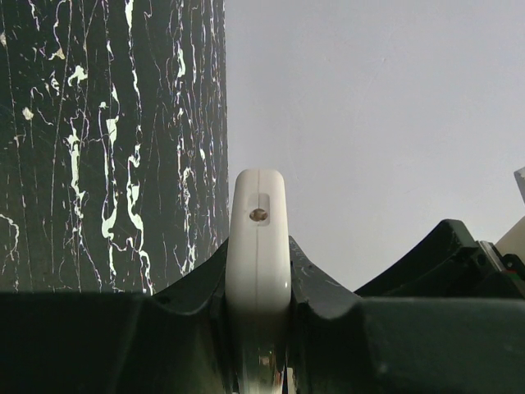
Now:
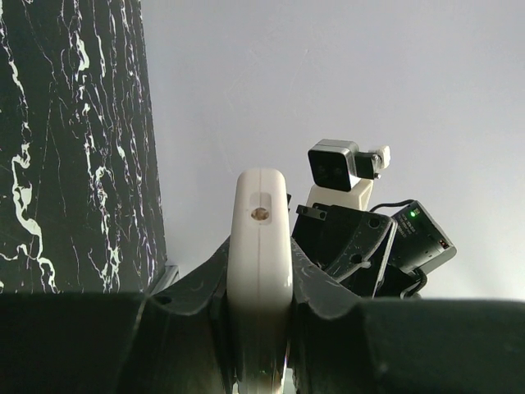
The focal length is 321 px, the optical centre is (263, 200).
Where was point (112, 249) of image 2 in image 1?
[191, 246]
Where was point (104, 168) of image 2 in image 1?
[189, 169]
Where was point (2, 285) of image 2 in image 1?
[115, 273]
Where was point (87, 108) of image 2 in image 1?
[181, 112]
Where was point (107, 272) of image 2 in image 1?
[185, 268]
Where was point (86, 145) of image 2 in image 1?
[178, 147]
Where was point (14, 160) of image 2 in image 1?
[129, 159]
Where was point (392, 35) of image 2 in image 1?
[479, 43]
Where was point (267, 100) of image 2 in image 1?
[339, 108]
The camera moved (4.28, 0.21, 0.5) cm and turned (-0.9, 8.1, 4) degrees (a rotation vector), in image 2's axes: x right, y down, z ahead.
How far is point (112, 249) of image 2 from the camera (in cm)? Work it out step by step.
Match in image 1: (191, 246)
Lens distortion: small
With the camera's turn undone = (191, 246) rotated by (0.9, -8.1, -4) degrees = (145, 249)
Shift in x = 145 - 112 = 33 px
Pixels from centre = 145 - 263 = -118 px
Depth = (focal length * move right - pixels from centre * move ahead) / shift = (321 * 4.28 - (-118) * 0.5) / 33 = (1373.88 - (-59)) / 33 = 1432.88 / 33 = 43.4 cm
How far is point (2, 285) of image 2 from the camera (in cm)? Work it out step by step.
Match in image 1: (115, 273)
Lens distortion: small
With the camera's turn undone = (115, 273) rotated by (0.9, -8.1, -4) degrees = (62, 286)
Shift in x = 62 - 2 = 60 px
Pixels from centre = 62 - 263 = -201 px
Depth = (focal length * move right - pixels from centre * move ahead) / shift = (321 * 4.28 - (-201) * 0.5) / 60 = (1373.88 - (-100.5)) / 60 = 1474.38 / 60 = 24.6 cm
